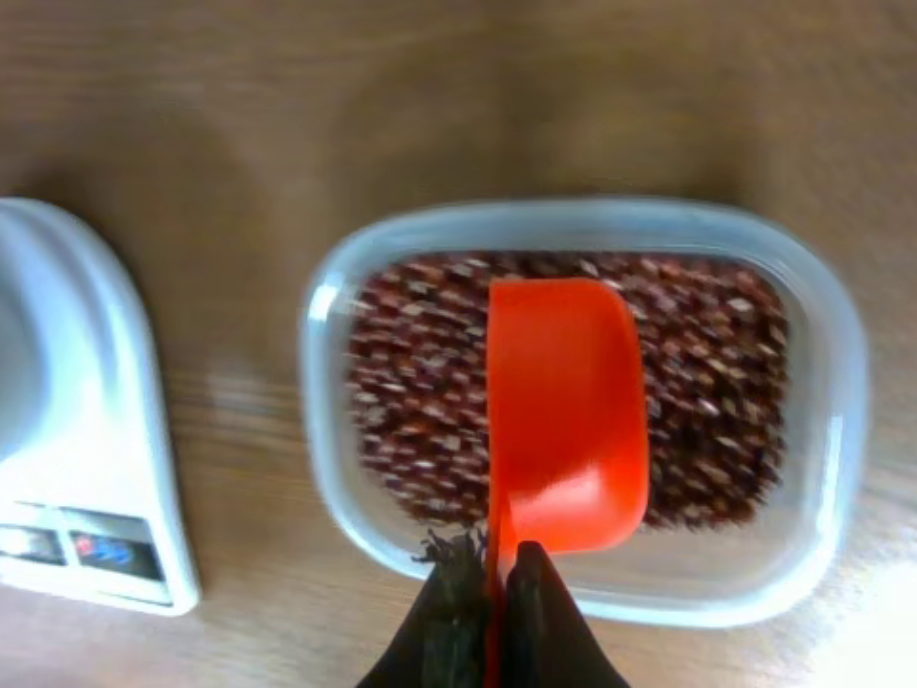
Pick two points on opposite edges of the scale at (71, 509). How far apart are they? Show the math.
Actual span ≈ 22.3 cm
Opposite edges: (1, 199), (100, 602)
Apparent span = sqrt((100 - 1)^2 + (602 - 199)^2) = 415 px
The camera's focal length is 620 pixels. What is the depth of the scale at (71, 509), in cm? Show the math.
Depth = focal length * actual span / apparent span = 620 * 22.3 / 415 = 33.3 cm
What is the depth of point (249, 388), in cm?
30.5
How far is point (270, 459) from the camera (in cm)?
30.9
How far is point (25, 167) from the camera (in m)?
0.327
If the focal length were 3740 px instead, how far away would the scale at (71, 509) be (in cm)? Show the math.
Depth = focal length * actual span / apparent span = 3740 * 22.3 / 415 = 201.0 cm
